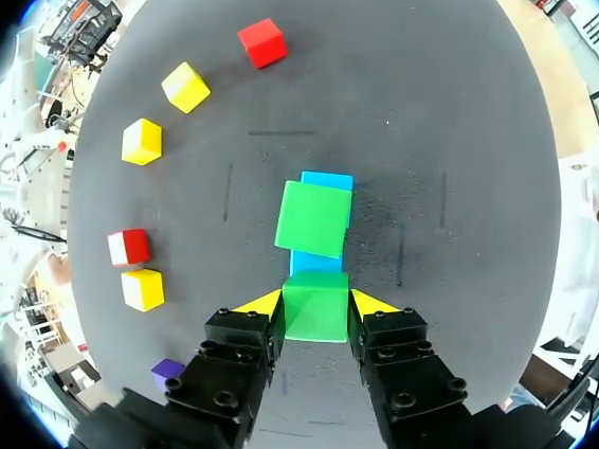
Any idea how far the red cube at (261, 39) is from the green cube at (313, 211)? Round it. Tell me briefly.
15 centimetres or so.
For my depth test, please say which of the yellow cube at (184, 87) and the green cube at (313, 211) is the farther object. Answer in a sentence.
The more distant is the yellow cube.
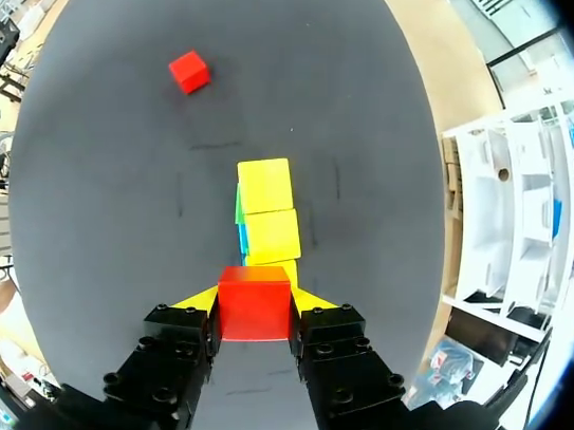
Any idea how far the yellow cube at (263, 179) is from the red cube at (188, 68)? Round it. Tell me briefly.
15 centimetres or so.
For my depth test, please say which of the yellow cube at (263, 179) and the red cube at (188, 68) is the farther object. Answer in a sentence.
The more distant is the red cube.
